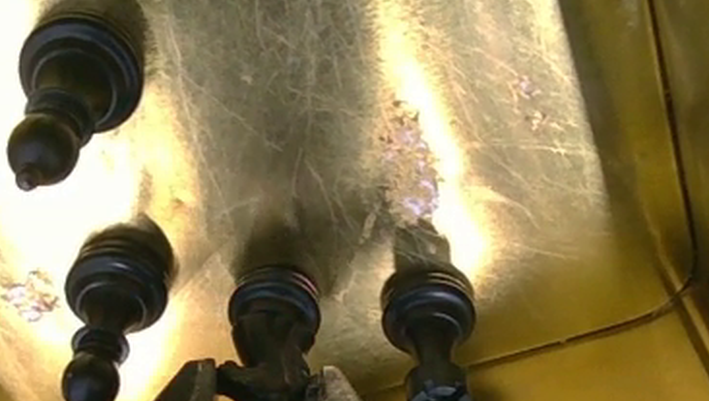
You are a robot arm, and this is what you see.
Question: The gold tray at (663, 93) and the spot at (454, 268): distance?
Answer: 4.6cm

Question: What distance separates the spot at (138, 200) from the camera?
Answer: 14.9cm

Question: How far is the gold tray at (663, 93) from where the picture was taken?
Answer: 14.1cm

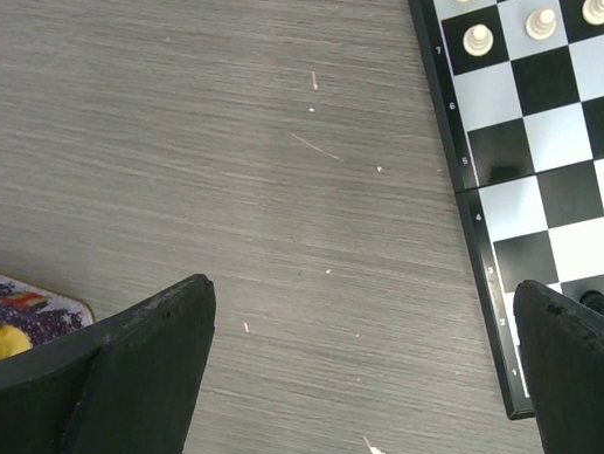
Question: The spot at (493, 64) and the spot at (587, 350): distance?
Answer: 21.4cm

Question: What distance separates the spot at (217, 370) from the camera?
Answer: 35.7cm

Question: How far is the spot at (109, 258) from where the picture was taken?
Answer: 36.9cm

